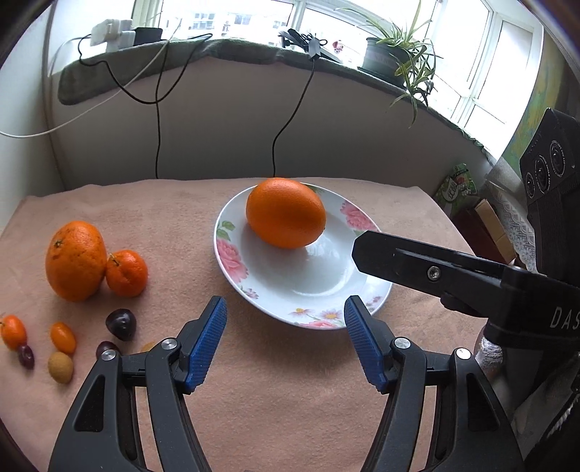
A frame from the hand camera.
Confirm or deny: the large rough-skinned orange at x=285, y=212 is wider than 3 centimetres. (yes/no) yes
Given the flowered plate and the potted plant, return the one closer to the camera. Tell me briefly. Closer: the flowered plate
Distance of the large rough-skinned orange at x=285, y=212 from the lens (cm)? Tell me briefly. Around 19.3 centimetres.
